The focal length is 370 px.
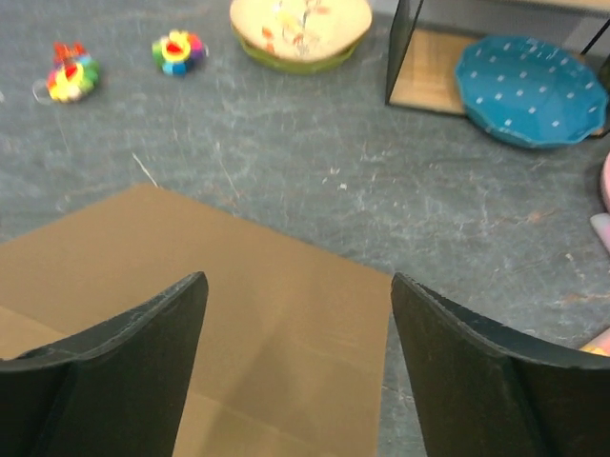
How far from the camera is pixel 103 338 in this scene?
8.4 centimetres

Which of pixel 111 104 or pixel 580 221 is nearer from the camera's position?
pixel 580 221

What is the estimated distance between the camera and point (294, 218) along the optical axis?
0.418 meters

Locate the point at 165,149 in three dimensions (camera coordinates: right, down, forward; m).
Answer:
(-0.168, -0.098, 0.451)

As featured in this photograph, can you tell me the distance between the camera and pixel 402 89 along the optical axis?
19.80 inches

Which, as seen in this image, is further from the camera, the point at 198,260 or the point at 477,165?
the point at 477,165

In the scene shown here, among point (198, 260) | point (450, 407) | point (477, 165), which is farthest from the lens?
point (477, 165)

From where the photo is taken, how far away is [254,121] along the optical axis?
1.571ft

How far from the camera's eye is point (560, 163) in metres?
0.478

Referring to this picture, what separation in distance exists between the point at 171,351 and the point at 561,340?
407 millimetres

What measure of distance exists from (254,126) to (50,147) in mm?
246

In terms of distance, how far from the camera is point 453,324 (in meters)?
0.091

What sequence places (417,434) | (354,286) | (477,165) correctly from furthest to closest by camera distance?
(477,165) > (417,434) > (354,286)

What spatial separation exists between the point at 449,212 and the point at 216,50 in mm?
393

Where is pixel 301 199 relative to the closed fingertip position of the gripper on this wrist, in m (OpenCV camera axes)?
(0.000, -0.055, 0.281)

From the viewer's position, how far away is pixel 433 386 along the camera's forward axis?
103 mm

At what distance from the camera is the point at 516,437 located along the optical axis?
0.218ft

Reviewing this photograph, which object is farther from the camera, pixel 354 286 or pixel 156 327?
pixel 354 286

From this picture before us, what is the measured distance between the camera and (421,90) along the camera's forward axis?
0.504 metres

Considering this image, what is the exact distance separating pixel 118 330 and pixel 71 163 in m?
0.427

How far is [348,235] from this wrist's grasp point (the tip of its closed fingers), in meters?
0.269

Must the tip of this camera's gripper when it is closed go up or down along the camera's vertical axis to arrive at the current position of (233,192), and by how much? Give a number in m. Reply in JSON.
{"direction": "up", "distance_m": 0.063}

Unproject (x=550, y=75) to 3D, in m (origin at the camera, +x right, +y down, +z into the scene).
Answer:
(0.345, -0.215, 0.515)

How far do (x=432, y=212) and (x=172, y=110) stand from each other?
13.71 inches

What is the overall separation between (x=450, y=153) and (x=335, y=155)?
0.489 feet

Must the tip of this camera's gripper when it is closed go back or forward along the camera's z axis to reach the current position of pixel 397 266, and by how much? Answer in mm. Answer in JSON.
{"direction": "forward", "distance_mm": 250}

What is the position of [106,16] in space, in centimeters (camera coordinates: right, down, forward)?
(-29.7, -32.2, 55.6)
